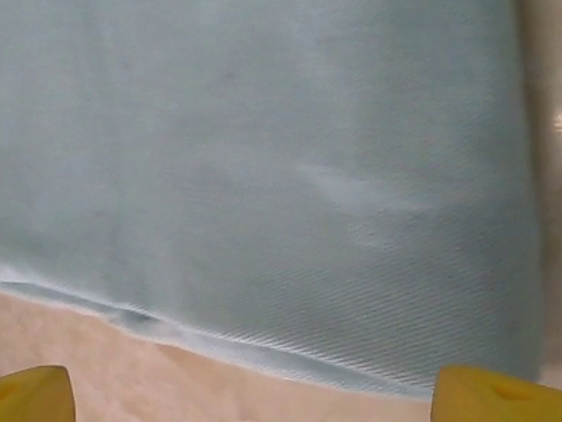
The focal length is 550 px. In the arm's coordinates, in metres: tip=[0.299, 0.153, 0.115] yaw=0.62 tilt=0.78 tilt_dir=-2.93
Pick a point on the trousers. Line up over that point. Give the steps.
Trousers: at (237, 82)
Spot straight below the gripper: (432, 285)
Error right in the image ≈ -0.072 m
Error up in the image ≈ 0.054 m
Image right, in the arm's axes = (cos(yaw), sin(yaw)) = (cos(0.62), sin(0.62)) = (0.814, 0.581)
Image up, in the arm's axes = (-sin(yaw), cos(yaw)) = (-0.581, 0.814)
Move = error right * image right + error up * image up = -0.072 * (0.814, 0.581) + 0.054 * (-0.581, 0.814) = (-0.090, 0.002) m
Goal = tip + move = (0.299, 0.153) + (-0.090, 0.002) = (0.209, 0.155) m
Distance to move = sqrt((-0.090)^2 + 0.002^2) = 0.090 m
Lined up already (within 0.02 m)? 0.090 >= 0.02, so no
